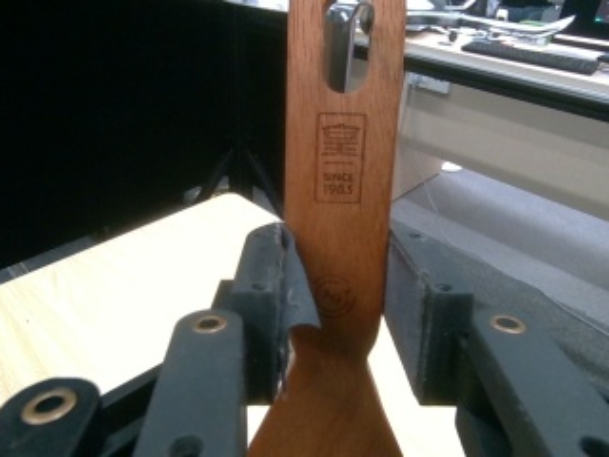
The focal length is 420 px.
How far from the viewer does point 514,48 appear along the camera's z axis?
1.701 metres

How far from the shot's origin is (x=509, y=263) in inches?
74.71

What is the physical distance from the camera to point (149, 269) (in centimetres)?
58.5

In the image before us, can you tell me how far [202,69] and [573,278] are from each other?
176.9 centimetres

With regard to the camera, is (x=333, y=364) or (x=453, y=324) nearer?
(x=453, y=324)

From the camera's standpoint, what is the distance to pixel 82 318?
1.654 feet

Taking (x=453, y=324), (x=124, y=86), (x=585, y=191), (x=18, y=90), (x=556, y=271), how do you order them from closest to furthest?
(x=453, y=324)
(x=18, y=90)
(x=124, y=86)
(x=585, y=191)
(x=556, y=271)

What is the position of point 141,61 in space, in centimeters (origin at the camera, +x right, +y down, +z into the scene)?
(-46.2, -47.3, 115.8)

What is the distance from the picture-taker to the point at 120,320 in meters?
0.506

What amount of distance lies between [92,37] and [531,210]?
2.219m

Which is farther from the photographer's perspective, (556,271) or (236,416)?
(556,271)

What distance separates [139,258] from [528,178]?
157.2 centimetres

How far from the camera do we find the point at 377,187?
0.301ft

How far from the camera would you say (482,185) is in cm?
246.8

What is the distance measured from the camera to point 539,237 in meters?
2.083

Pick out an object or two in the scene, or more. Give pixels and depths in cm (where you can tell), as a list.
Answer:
- handle [339, 162]: 9.0 cm
- metal hook [349, 44]

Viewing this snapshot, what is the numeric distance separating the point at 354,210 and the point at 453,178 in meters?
2.595

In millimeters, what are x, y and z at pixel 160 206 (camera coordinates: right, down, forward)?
(-507, -77, 1446)
